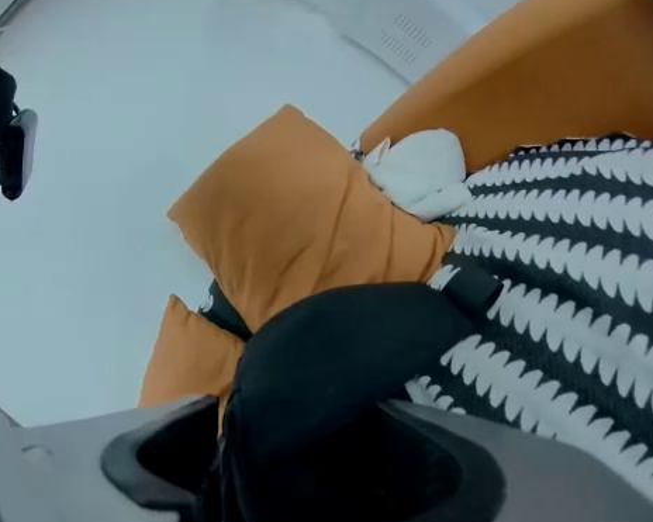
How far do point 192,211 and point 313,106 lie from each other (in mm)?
451

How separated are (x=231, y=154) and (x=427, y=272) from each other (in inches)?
16.34

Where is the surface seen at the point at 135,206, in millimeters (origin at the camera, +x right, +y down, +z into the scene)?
(-474, -161, 412)

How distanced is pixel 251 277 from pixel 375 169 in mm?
292

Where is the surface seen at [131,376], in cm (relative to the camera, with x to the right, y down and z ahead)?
(-56.1, 31.9, 39.7)

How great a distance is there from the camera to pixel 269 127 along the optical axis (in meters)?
0.404

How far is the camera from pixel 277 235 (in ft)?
1.112

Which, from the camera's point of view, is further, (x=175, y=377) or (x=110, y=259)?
(x=110, y=259)

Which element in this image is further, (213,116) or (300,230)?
(213,116)

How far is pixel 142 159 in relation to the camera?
1.354 feet

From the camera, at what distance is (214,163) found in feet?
1.303

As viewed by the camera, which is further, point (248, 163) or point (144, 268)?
point (144, 268)

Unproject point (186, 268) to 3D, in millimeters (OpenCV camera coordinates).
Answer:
(-350, 8, 463)

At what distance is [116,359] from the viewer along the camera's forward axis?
382mm

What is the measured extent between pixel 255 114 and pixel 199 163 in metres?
0.201

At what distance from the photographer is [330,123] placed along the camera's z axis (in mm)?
572

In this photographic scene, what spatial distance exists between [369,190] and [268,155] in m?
0.196

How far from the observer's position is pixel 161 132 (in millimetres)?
425

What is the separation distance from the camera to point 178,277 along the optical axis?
45.5 cm

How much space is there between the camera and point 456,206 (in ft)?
1.003

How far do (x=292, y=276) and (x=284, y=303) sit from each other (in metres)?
0.044
